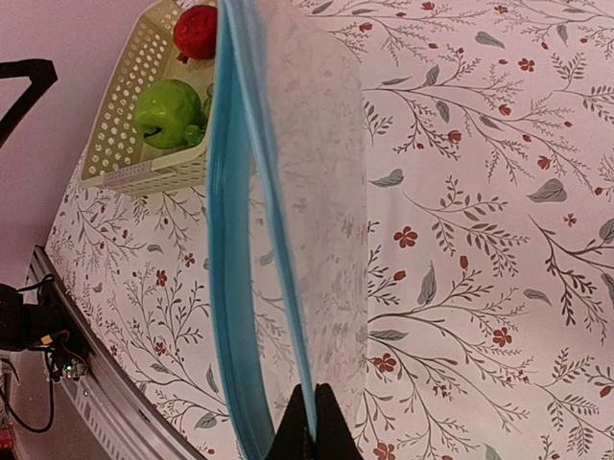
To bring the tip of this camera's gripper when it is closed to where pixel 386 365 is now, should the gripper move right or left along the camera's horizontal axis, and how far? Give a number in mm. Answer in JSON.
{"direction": "right", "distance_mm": 56}

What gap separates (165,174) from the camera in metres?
0.294

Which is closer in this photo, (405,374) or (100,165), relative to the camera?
(405,374)

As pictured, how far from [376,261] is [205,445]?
0.798 feet

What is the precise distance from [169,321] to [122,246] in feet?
0.432

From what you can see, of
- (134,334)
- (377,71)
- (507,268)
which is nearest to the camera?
(507,268)

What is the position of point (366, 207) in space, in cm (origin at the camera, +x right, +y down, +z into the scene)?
(4.7, -1.7, 26.0)

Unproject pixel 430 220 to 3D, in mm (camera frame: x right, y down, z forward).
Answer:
(92, -6, 236)

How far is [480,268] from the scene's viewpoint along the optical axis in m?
0.213

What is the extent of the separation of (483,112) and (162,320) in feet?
1.209

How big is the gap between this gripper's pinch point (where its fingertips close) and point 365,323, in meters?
0.151

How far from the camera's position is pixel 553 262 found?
7.52 inches

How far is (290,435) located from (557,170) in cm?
25.9

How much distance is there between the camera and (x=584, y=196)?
18.8 cm

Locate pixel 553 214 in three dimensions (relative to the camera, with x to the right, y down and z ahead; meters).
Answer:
(0.183, -0.011, 0.198)

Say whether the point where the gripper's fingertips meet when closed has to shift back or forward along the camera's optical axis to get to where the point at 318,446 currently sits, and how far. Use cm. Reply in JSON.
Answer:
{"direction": "back", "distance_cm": 3.2}

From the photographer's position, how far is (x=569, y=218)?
191 millimetres

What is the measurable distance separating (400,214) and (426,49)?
0.169 m

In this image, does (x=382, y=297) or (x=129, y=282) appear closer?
(x=382, y=297)

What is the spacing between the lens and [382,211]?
25.3 cm

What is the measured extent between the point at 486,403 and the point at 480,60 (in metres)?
0.287

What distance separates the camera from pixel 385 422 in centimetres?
21.2

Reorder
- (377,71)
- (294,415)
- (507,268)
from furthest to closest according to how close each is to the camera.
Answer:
(377,71) → (507,268) → (294,415)

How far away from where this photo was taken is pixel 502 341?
0.638ft

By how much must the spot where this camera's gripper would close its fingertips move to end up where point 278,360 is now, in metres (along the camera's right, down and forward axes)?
(-0.025, 0.054, 0.155)

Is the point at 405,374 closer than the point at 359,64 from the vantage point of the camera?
Yes

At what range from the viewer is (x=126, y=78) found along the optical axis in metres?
0.364
